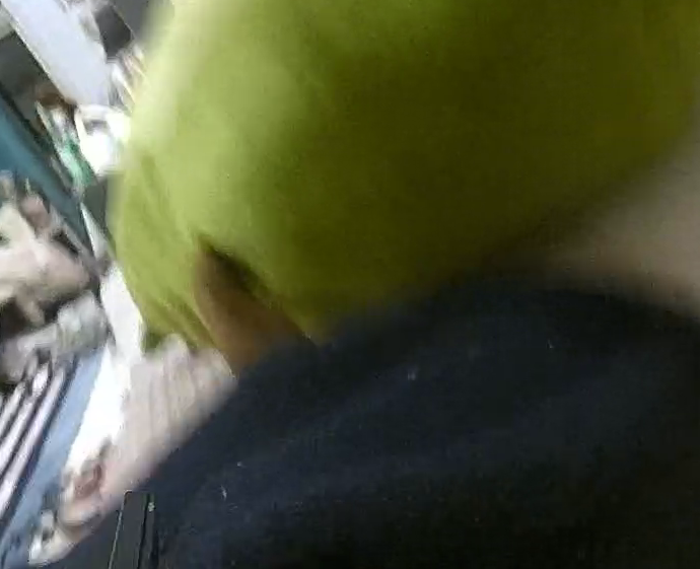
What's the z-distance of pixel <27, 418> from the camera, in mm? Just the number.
932
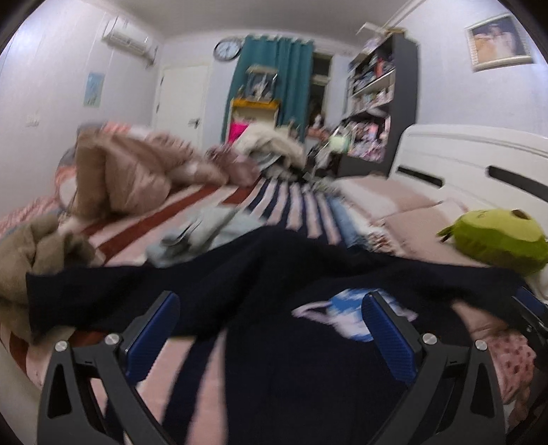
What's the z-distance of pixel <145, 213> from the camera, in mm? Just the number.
618
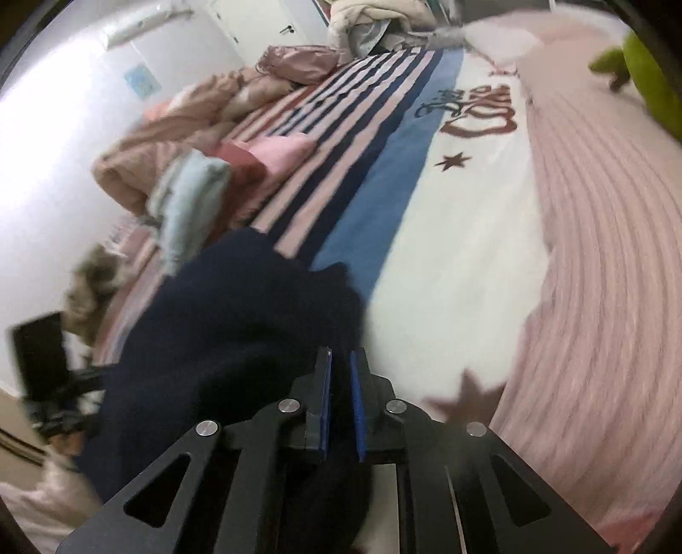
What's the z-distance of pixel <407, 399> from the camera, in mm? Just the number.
141
